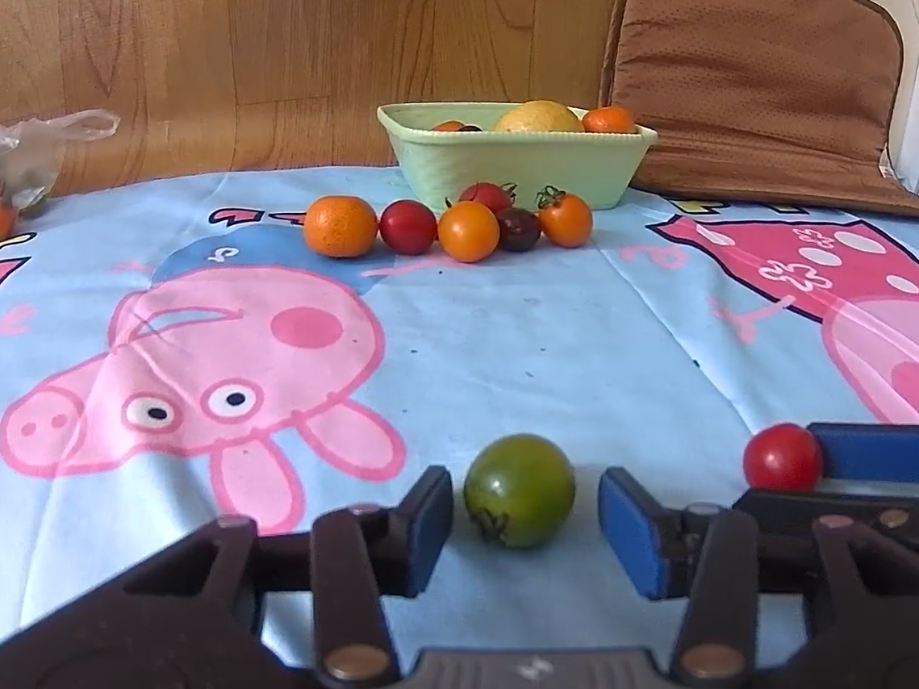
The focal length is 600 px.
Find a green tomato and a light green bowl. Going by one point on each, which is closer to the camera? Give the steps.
Green tomato: pixel (519, 490), depth ≈ 14.2 cm
Light green bowl: pixel (511, 167), depth ≈ 34.9 cm
Depths: 14.2 < 34.9
Answer: green tomato
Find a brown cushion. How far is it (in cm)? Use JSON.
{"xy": [753, 70], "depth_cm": 53.7}
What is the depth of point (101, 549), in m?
0.130
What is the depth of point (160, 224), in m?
0.330
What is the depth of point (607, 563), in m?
0.153
